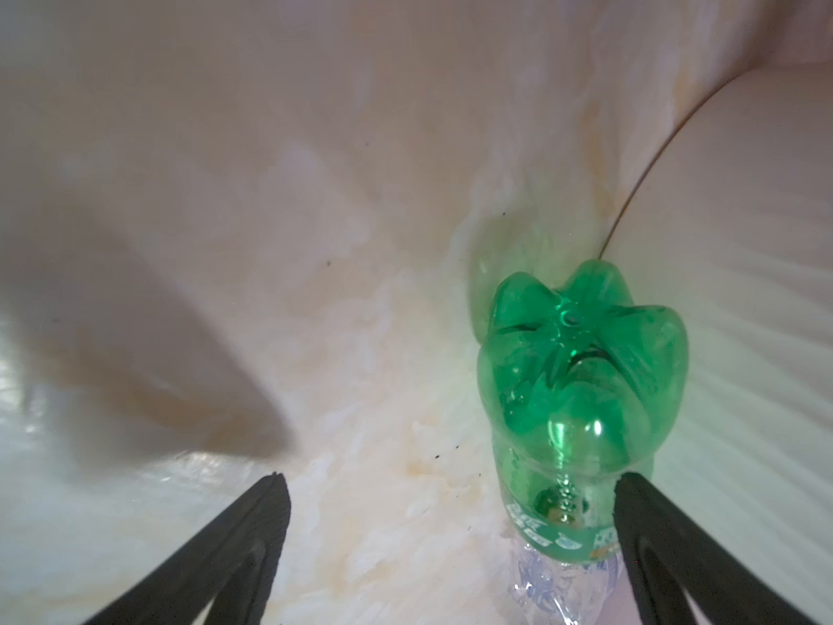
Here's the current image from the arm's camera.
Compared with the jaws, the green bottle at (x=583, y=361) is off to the right.
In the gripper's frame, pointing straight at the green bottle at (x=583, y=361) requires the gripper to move up.
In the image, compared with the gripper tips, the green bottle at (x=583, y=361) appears higher.
